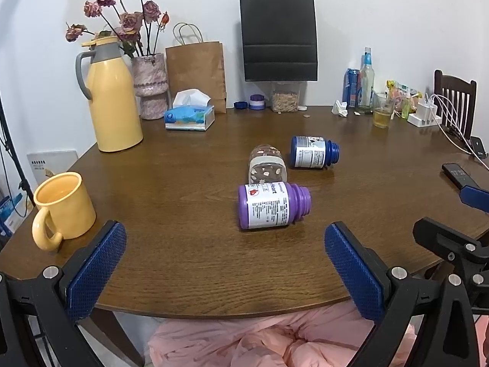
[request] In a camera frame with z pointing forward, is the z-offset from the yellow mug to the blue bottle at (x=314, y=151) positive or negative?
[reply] positive
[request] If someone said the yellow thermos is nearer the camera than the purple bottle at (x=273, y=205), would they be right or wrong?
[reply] wrong
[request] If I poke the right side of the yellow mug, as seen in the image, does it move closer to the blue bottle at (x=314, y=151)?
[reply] no
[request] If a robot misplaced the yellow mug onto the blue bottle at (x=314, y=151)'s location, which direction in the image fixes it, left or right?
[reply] left
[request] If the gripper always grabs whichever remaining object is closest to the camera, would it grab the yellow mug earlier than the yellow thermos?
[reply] yes
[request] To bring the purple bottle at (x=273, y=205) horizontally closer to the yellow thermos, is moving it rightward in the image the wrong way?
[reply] yes
